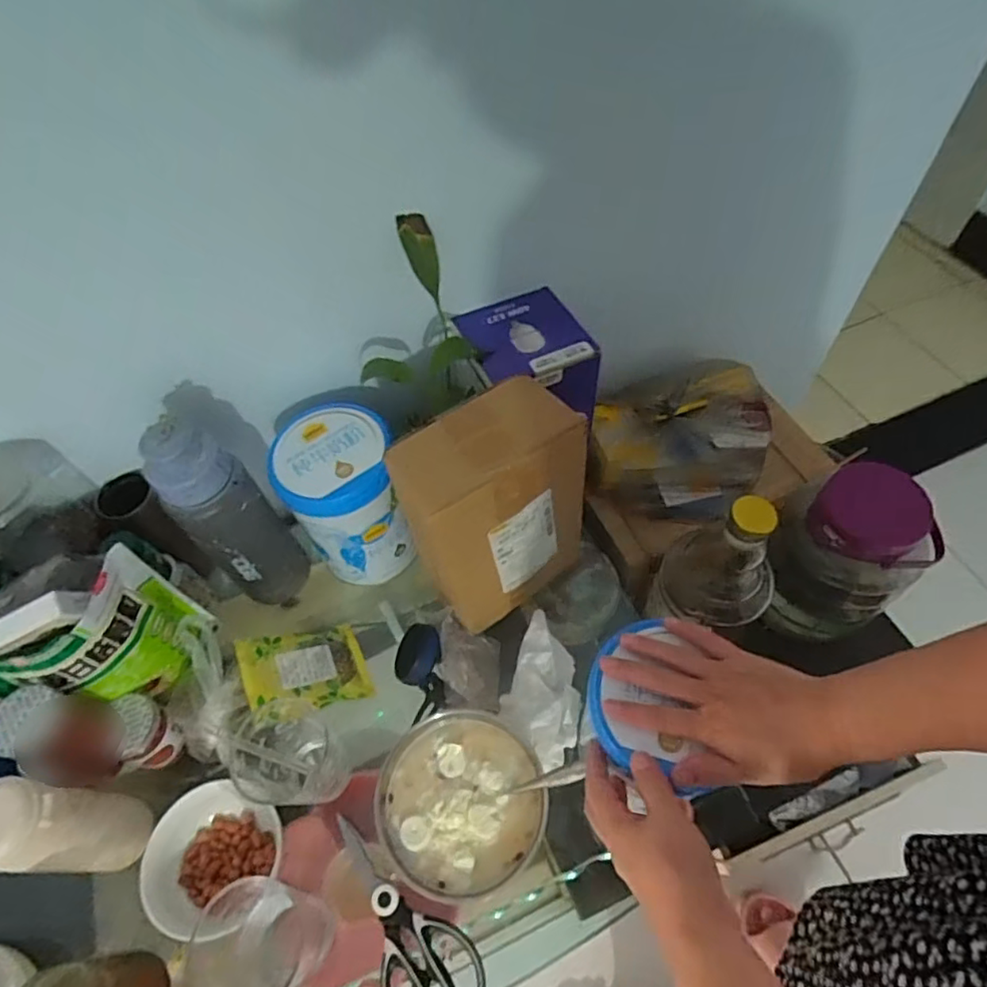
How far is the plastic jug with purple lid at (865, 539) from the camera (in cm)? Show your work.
Edge pixels: (852, 460), (851, 633)
Physical span ~ 23.2 cm
Span in pixels = sqrt((852 - 851)**2 + (633 - 460)**2) = 173 px
Focal length ~ 610 px
Distance = focal length * physical span / span in pixels = 610 * 23.2 / 173 = 81.8 cm
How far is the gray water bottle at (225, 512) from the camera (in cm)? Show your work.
Edge pixels: (147, 427), (298, 596)
Physical span ~ 23.9 cm
Span in pixels = sqrt((298 - 147)**2 + (596 - 427)**2) = 227 px
Distance = focal length * physical span / span in pixels = 610 * 23.9 / 227 = 64.2 cm
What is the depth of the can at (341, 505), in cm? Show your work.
Edge pixels: (325, 404), (363, 586)
Physical span ~ 21.1 cm
Span in pixels = sqrt((363 - 325)**2 + (586 - 404)**2) = 186 px
Distance = focal length * physical span / span in pixels = 610 * 21.1 / 186 = 69.2 cm
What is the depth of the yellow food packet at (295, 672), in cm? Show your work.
Edge pixels: (240, 680), (365, 662)
Physical span ~ 13.6 cm
Span in pixels = sqrt((365 - 240)**2 + (680 - 662)**2) = 126 px
Distance = focal length * physical span / span in pixels = 610 * 13.6 / 126 = 65.8 cm
